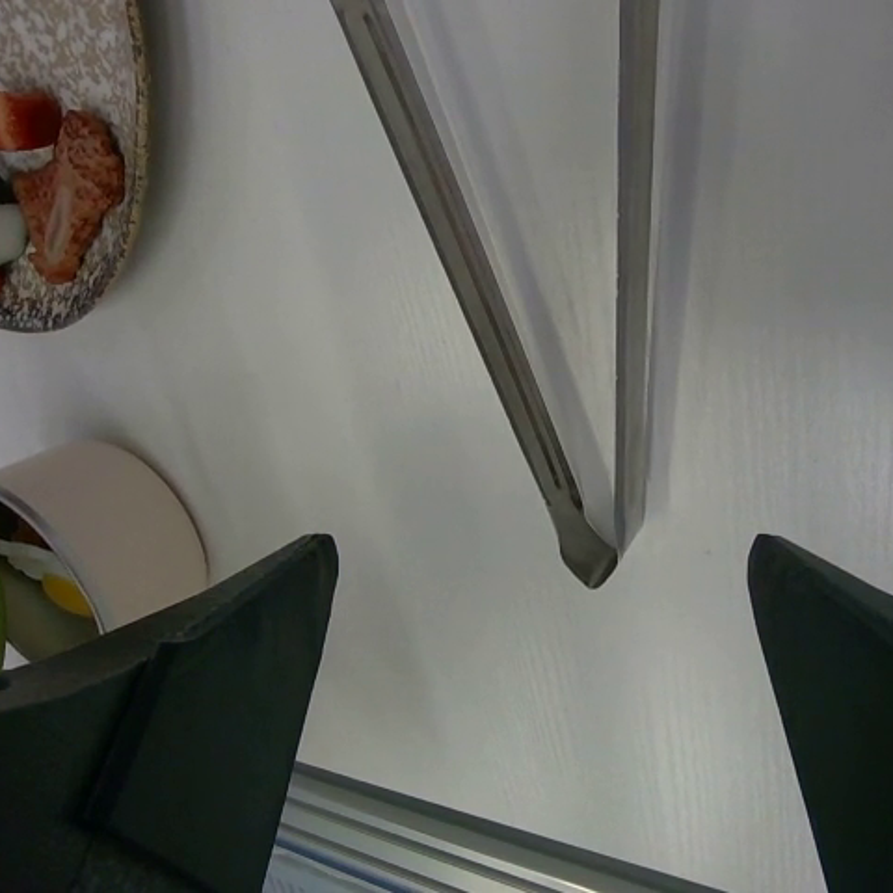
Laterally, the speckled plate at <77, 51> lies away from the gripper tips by 0.17 m left.
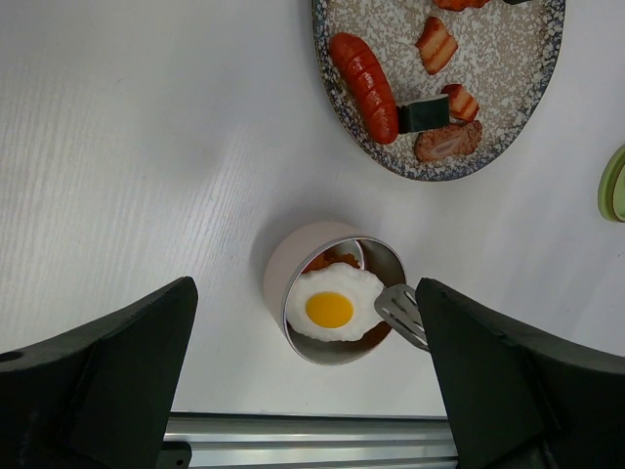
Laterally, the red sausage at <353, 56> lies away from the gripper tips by 0.03 m right.
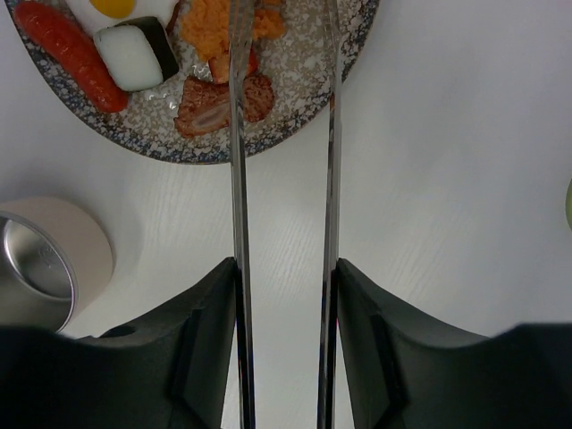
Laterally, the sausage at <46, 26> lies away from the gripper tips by 0.17 m left.
